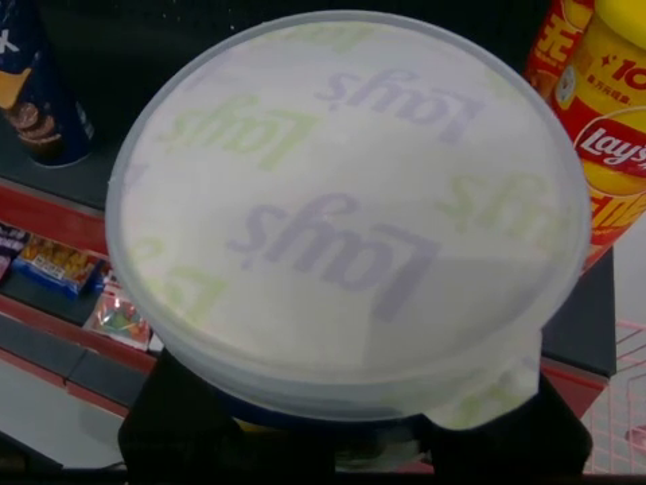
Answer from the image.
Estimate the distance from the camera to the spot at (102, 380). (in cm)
The distance from the camera to the spot at (102, 380) comes out to 108.4 cm.
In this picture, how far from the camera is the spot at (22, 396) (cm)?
The depth of the spot at (22, 396) is 112.4 cm.
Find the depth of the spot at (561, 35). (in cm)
From the look of it, the spot at (561, 35) is 30.6 cm from the camera.
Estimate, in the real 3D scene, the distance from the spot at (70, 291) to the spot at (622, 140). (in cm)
The distance from the spot at (70, 291) to the spot at (622, 140) is 82.1 cm.
